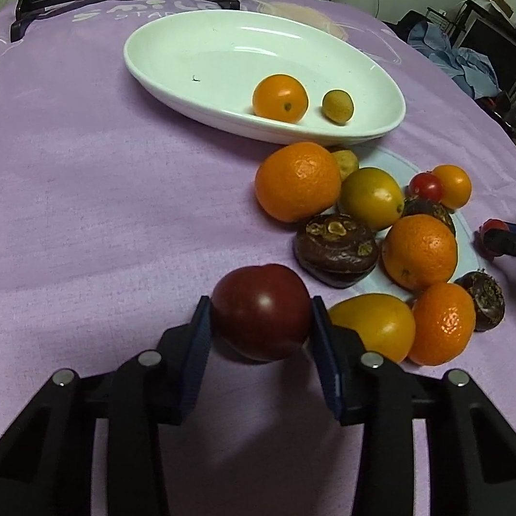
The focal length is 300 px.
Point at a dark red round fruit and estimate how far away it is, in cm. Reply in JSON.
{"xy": [262, 313], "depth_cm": 9.5}
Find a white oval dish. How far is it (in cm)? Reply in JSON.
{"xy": [183, 62], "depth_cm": 23.6}
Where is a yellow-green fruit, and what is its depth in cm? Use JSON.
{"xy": [338, 106], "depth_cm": 21.8}
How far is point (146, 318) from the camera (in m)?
0.12
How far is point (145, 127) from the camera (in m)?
0.18
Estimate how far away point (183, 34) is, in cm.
25.5
